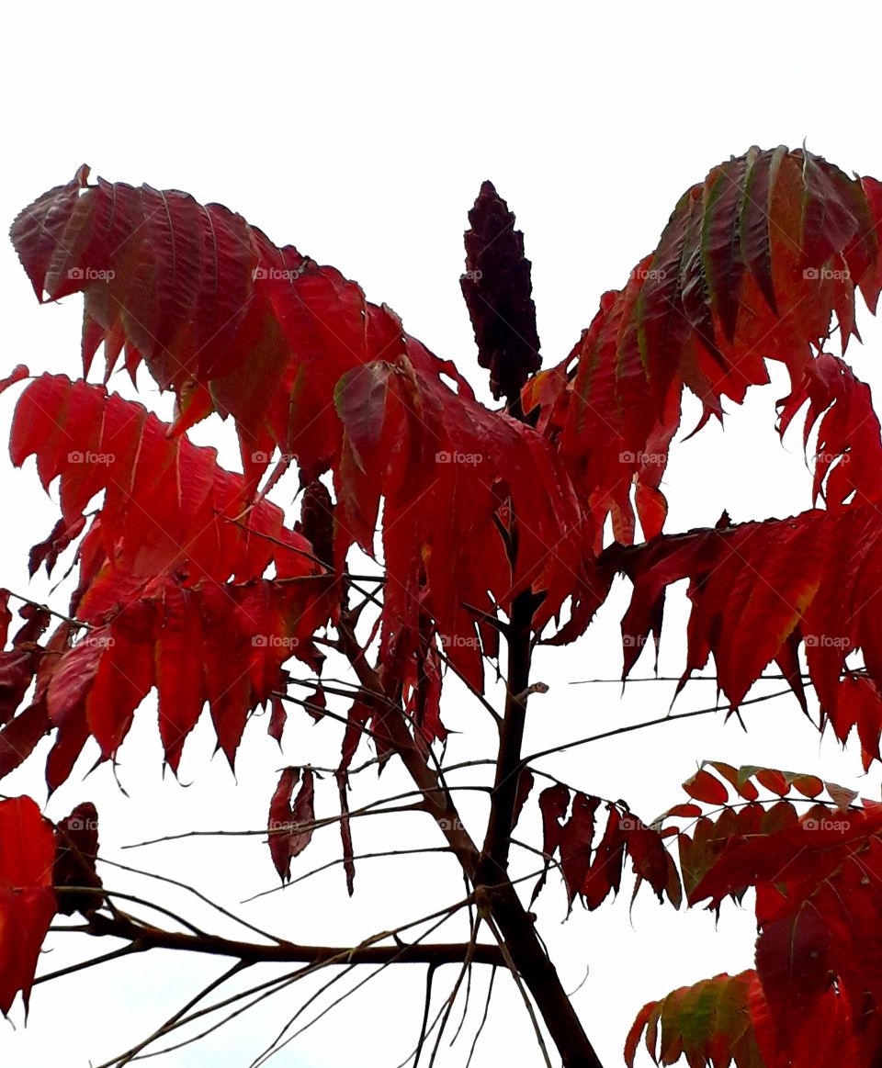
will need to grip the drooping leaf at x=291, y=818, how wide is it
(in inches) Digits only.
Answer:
1.3
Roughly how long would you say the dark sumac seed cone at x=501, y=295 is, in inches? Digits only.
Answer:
6.5
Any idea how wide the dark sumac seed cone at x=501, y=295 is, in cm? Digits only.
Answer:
4.9
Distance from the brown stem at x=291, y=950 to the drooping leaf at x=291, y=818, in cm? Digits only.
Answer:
16.9
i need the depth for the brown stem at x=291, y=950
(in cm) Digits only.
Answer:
116.4
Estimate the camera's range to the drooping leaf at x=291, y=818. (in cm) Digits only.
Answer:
132.0
